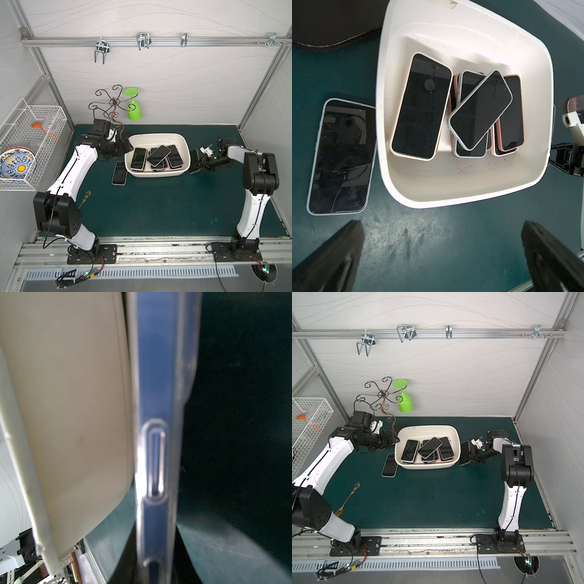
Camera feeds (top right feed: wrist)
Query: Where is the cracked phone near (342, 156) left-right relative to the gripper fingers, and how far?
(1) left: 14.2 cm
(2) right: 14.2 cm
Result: 1
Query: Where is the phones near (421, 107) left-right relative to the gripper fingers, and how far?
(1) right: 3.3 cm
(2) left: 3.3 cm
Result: 2
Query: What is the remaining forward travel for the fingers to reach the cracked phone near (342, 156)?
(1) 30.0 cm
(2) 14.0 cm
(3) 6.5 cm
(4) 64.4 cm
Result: 2
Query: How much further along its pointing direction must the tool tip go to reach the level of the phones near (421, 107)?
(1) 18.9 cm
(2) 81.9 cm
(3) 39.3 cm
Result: 1
